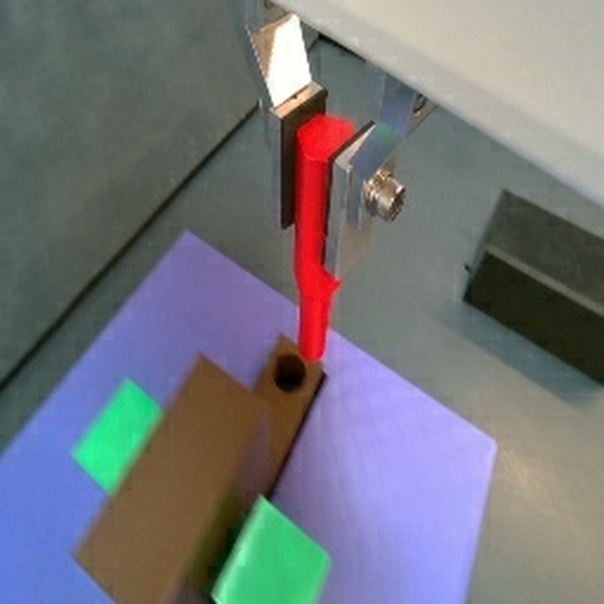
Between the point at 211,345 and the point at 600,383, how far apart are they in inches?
11.93

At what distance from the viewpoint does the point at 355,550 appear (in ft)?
0.596

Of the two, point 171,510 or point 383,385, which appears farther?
point 383,385

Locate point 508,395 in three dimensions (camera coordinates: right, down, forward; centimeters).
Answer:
(16.5, 5.3, 28.4)

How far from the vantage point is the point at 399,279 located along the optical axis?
0.331 meters

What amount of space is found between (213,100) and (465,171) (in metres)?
0.280

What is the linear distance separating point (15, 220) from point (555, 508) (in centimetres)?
41.5

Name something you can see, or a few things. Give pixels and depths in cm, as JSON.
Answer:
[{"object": "brown block", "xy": [189, 473], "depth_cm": 11.8}]

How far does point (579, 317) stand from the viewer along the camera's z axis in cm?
27.1

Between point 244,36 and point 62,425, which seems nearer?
point 244,36

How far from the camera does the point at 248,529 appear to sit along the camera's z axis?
133 millimetres

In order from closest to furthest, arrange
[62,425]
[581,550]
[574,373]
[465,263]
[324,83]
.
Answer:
[62,425], [581,550], [574,373], [465,263], [324,83]

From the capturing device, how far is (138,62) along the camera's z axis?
0.339 meters

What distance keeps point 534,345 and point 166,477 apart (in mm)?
306

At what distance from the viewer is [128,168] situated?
1.088 ft

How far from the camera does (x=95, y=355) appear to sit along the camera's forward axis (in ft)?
0.734

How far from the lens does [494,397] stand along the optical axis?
282mm

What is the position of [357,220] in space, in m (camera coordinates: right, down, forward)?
(0.019, -0.019, 0.114)
